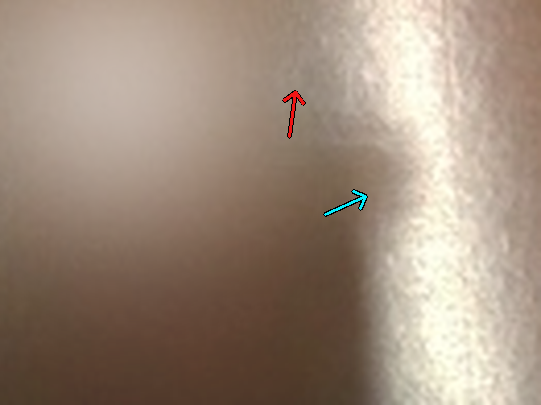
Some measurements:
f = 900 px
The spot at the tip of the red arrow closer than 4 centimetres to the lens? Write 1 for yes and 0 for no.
0
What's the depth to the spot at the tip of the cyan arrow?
6.9 centimetres
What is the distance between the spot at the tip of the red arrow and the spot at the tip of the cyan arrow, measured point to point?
0.9 centimetres
